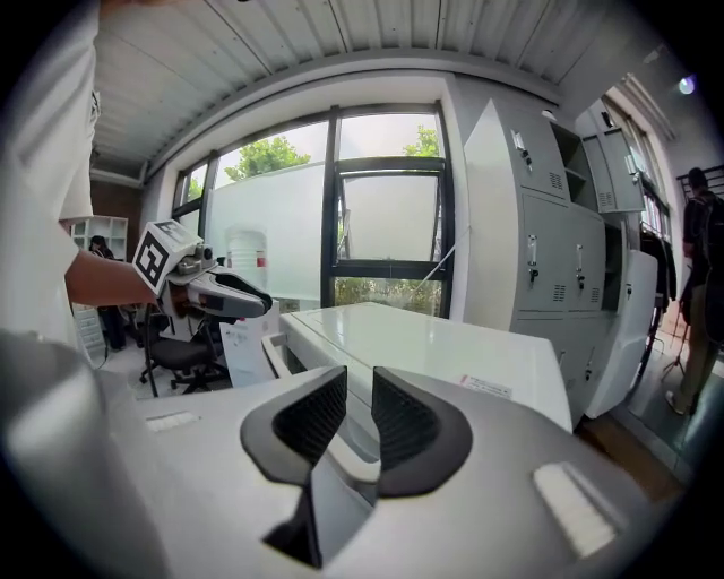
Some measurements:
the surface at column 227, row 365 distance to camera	91.6 centimetres.
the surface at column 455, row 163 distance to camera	92.5 centimetres.
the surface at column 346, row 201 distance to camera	133.9 centimetres.
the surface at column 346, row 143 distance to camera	121.3 centimetres.
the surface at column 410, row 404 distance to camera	6.9 centimetres.
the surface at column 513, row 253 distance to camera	47.6 centimetres.
